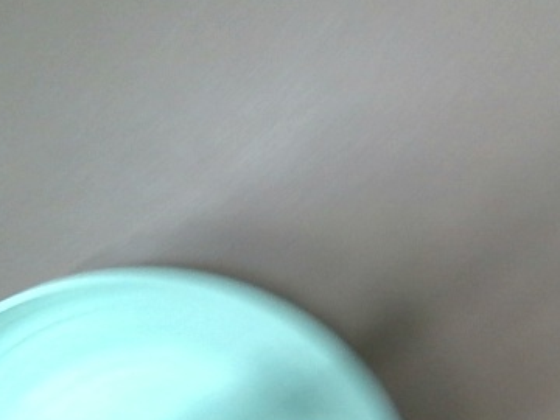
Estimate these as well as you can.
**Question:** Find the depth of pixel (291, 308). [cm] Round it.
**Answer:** The camera is 24 cm from pixel (291, 308).

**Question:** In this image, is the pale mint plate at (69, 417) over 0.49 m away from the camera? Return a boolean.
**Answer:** false

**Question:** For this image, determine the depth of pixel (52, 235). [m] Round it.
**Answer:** Around 0.24 m.

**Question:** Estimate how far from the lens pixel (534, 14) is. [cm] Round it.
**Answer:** It's roughly 24 cm from the lens.

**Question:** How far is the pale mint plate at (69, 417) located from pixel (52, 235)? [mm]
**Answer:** They're about 70 mm apart.

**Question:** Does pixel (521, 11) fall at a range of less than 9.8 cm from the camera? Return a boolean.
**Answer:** false

